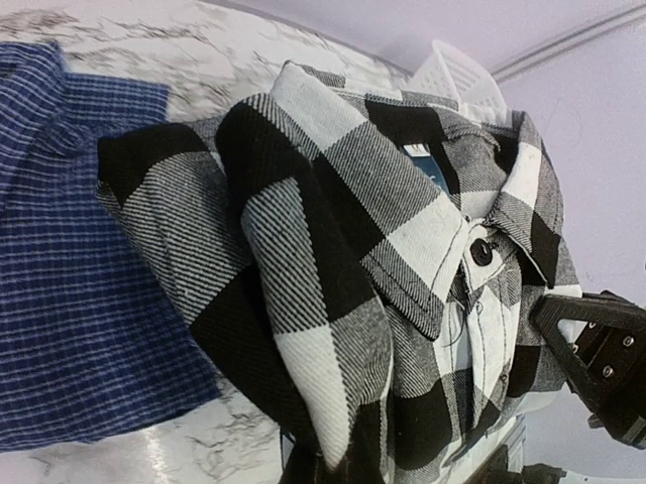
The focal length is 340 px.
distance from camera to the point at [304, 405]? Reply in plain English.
Along the camera's viewing axis, the point at [304, 405] is 0.069 m out.
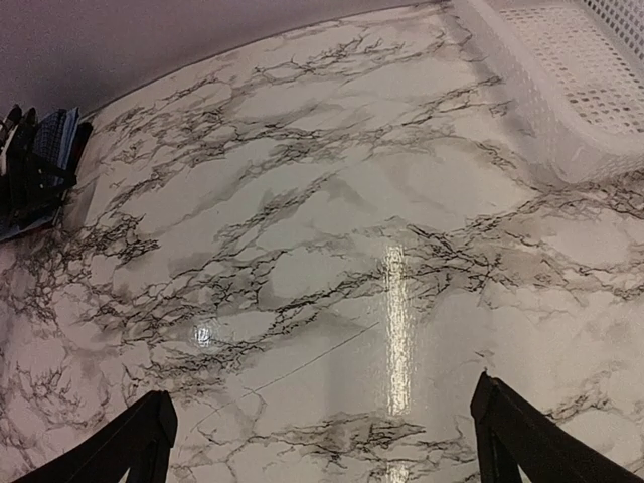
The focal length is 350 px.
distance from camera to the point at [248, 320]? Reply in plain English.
Along the camera's viewing axis, the point at [248, 320] is 0.283 m out.
